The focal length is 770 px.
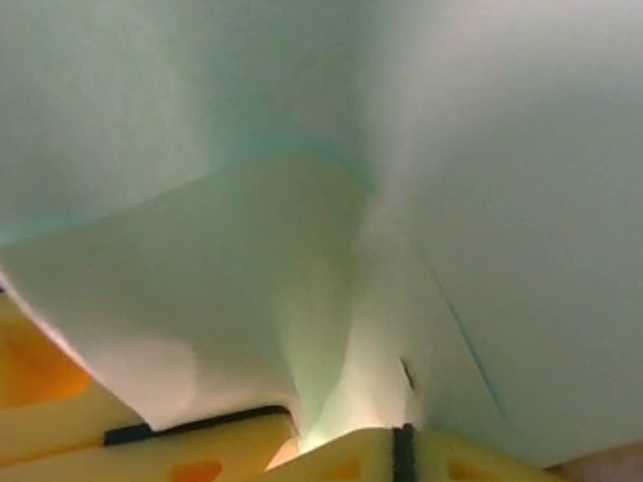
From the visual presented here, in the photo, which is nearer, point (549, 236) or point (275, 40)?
point (549, 236)

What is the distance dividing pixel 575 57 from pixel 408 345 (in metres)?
0.042

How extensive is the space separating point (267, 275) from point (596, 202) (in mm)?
49

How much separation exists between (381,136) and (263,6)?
2.4 cm

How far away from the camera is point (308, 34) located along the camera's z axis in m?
0.088

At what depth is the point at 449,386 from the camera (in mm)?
86

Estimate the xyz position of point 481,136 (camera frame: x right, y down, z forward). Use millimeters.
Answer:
(15, -10, 71)

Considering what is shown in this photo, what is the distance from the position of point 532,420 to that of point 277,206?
42 mm

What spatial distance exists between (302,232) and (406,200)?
0.019m

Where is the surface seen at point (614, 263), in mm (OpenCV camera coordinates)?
(25, 2, 63)

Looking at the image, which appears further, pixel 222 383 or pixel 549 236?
pixel 222 383

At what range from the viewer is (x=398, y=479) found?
7.7 centimetres

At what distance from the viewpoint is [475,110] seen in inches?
2.78

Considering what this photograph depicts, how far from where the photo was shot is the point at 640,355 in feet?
0.209

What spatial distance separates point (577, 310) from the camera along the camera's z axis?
2.66 inches

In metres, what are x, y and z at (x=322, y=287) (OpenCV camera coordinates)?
(0.000, 0.006, 0.099)

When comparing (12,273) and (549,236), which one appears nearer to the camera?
(549,236)

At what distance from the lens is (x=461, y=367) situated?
8.3 centimetres

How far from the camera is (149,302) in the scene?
3.70 inches

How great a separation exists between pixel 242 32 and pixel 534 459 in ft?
0.205

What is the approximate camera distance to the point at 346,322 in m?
0.099
